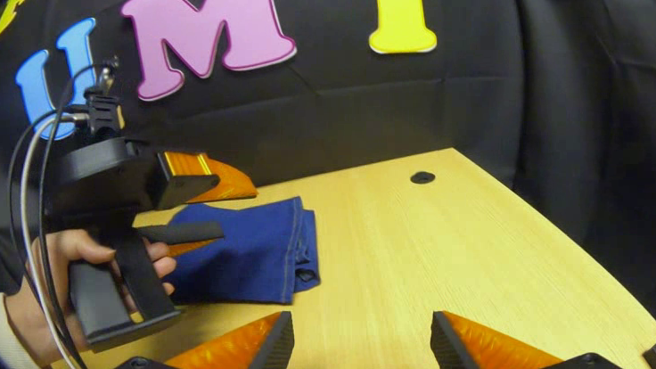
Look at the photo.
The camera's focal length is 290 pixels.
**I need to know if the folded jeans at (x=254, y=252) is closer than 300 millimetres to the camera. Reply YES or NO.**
NO.

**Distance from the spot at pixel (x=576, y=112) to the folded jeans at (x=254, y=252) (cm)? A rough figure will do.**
Roughly 79 centimetres.

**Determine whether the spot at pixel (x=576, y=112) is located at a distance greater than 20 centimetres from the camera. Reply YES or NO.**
YES.

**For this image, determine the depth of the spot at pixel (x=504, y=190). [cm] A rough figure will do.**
Roughly 46 centimetres.

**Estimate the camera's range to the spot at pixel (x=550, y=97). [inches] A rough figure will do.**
Roughly 21 inches.

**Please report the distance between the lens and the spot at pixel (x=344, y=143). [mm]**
Roughly 677 millimetres.

